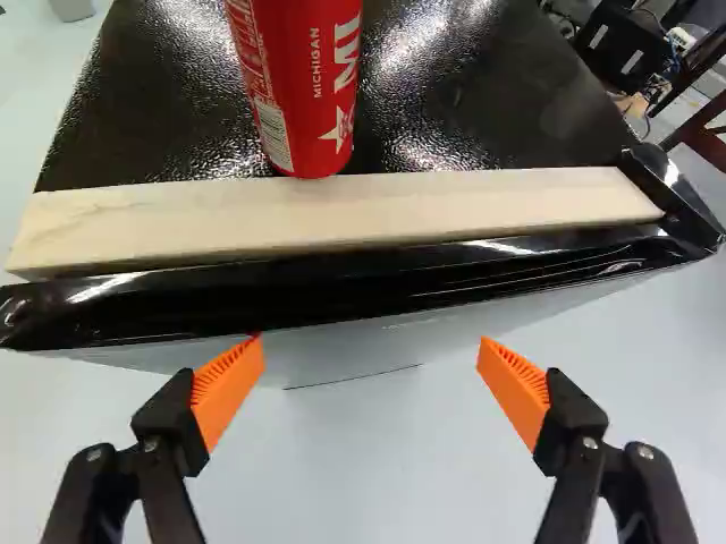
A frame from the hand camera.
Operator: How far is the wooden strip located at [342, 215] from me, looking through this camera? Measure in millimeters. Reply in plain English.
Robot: The wooden strip located at [342, 215] sits 171mm from the camera.
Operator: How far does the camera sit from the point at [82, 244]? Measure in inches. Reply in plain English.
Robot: The depth of the point at [82, 244] is 5.7in.
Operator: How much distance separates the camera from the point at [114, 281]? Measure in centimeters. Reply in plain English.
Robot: The distance from the camera to the point at [114, 281] is 14.6cm.
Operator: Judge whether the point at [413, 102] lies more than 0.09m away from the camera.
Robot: Yes
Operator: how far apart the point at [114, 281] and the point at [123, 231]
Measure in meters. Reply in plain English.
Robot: The actual distance between the point at [114, 281] and the point at [123, 231] is close to 0.029m.
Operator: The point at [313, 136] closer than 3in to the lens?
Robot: No
